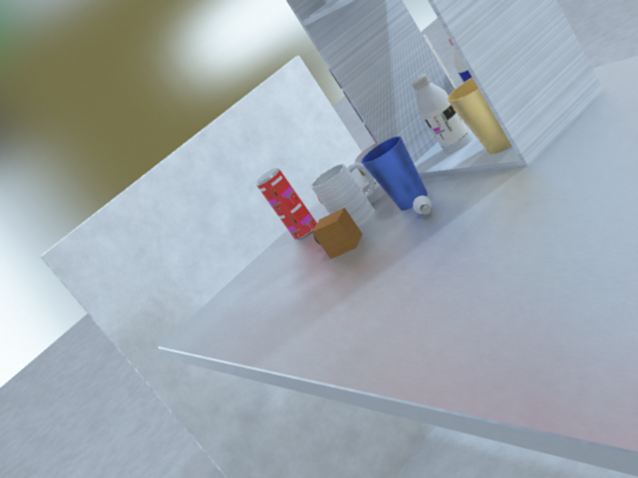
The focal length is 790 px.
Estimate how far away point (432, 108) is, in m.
1.315
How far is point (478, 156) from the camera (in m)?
1.257
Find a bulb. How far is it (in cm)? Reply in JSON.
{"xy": [422, 205], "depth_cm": 118.7}
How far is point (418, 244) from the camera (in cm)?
112.8
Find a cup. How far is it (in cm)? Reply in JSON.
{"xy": [395, 172], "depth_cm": 123.9}
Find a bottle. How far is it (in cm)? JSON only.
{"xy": [441, 116], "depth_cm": 131.9}
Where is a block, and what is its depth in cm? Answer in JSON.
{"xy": [337, 233], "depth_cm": 125.9}
